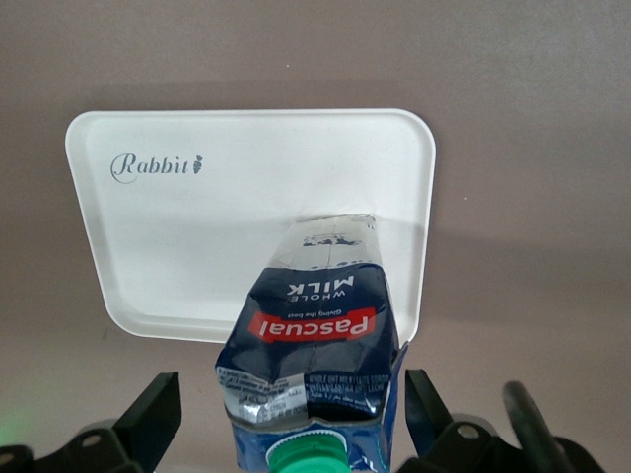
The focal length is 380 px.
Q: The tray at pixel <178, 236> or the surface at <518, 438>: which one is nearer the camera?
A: surface at <518, 438>
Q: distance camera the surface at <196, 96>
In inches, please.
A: 11.8
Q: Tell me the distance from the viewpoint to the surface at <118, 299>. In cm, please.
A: 38.0
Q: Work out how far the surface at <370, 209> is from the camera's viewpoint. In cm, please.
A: 31.5
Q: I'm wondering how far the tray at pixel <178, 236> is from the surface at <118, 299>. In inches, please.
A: 4.0
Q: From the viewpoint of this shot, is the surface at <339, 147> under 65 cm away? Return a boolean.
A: true
